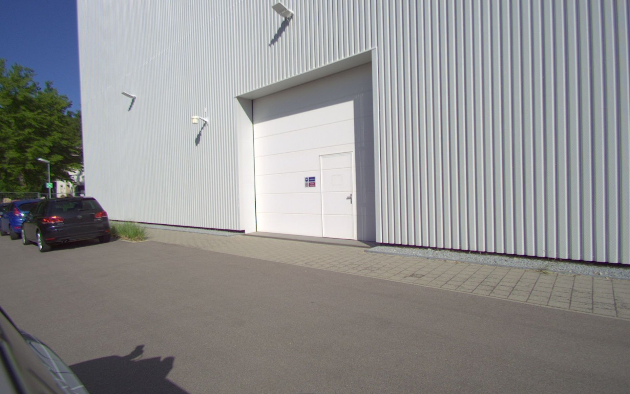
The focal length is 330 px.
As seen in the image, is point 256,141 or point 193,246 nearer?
point 193,246

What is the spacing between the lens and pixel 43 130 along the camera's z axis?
106 ft

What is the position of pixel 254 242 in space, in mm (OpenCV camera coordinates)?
(-1520, 1235, 9018)

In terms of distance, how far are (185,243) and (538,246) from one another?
8.46m

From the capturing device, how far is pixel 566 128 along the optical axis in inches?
201

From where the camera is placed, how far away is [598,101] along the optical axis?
4839mm

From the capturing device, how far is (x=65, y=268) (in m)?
6.95

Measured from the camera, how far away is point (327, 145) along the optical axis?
9.02 meters

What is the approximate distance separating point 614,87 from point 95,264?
32.6 feet

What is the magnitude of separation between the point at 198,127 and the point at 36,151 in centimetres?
2712

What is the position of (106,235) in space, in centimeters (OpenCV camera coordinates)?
(-630, 118, 1013)

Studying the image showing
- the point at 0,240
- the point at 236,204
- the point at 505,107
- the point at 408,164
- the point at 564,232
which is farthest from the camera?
the point at 0,240

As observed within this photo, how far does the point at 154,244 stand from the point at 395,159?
23.0 feet

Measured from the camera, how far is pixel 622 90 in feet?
15.5

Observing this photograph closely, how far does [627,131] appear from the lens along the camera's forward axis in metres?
4.69

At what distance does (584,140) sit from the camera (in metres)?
5.02

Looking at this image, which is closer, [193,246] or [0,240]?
[193,246]

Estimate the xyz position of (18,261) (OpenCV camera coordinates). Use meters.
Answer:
(-7.24, 1.58, 8.11)

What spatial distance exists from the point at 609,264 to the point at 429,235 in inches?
105

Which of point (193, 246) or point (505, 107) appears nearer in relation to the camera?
point (505, 107)

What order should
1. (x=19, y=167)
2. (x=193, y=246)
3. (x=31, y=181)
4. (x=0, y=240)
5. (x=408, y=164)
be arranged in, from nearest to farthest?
1. (x=408, y=164)
2. (x=193, y=246)
3. (x=0, y=240)
4. (x=19, y=167)
5. (x=31, y=181)

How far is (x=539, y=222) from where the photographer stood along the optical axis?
5.40 meters

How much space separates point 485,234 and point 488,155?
53.9 inches
